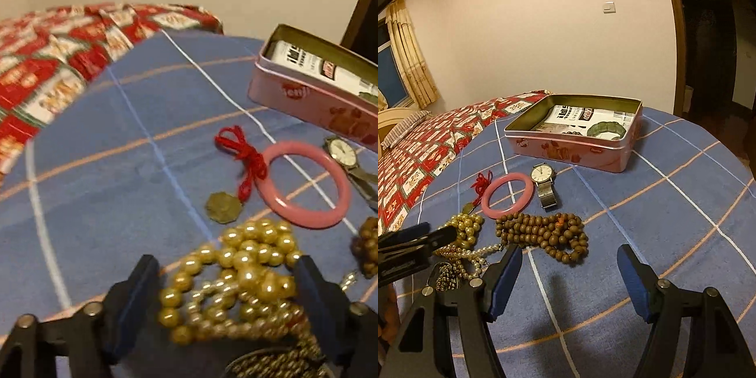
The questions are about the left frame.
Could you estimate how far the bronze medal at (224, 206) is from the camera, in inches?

6.2in

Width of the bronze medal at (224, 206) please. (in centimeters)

2.3cm

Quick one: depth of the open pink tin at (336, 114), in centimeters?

21.0cm

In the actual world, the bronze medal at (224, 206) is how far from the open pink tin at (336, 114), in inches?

5.8in

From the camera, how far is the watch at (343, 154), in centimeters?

19.7cm

